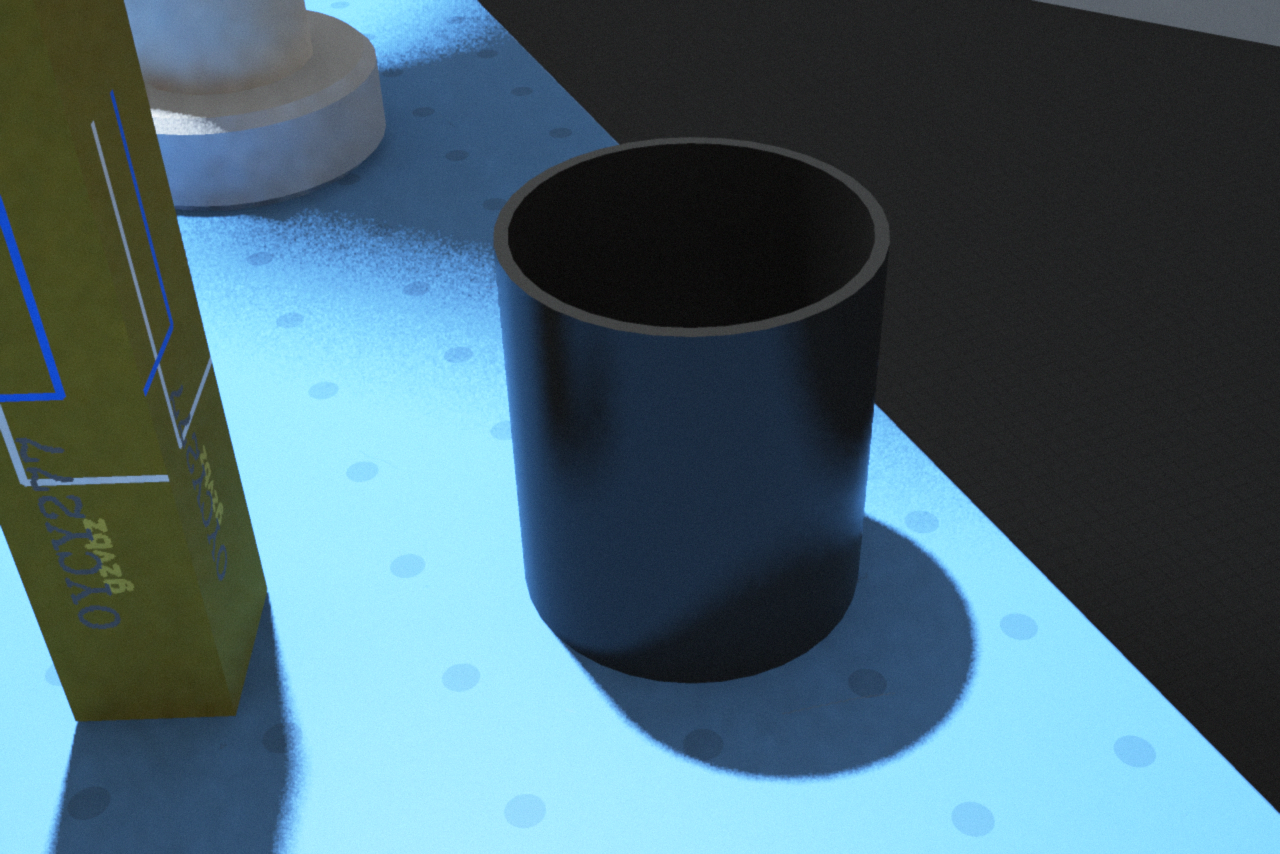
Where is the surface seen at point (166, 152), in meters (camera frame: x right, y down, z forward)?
(-0.160, -0.093, 0.493)

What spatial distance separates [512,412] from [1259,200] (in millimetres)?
2053

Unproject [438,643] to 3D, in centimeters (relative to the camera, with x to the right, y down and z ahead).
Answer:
(-4.7, 5.1, 34.2)

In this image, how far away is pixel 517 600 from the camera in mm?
352

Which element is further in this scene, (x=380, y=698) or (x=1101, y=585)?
(x=1101, y=585)

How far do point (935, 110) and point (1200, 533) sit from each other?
104.4 centimetres

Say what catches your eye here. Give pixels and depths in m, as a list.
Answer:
- mug (691, 432): 0.286 m

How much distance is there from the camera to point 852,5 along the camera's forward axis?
8.997 ft

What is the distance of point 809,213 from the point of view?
0.333m

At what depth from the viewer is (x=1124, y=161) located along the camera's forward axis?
87.63 inches

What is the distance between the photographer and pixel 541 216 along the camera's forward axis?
1.070ft

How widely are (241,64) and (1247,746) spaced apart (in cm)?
115.3

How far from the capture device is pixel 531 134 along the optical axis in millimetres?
551

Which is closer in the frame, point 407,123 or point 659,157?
point 659,157

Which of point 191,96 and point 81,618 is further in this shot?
point 191,96

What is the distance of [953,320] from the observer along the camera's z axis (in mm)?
1890

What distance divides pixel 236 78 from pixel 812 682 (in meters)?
0.304

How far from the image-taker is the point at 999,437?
1694mm
